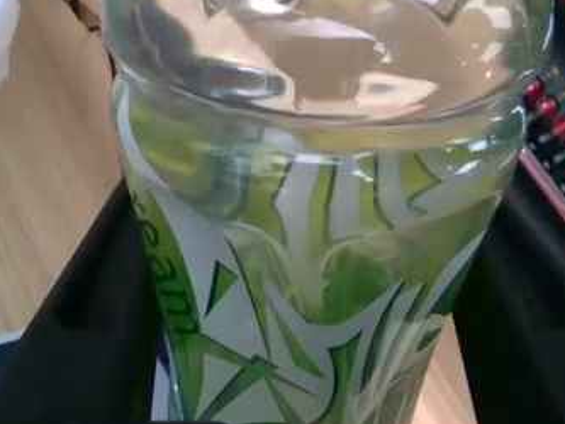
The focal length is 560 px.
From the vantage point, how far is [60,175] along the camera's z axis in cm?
31.9

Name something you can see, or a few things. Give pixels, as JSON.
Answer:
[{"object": "bottle", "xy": [316, 48]}]

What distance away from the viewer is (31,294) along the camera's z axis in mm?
251

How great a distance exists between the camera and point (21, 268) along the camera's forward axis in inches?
10.03

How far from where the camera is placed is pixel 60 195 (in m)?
0.309
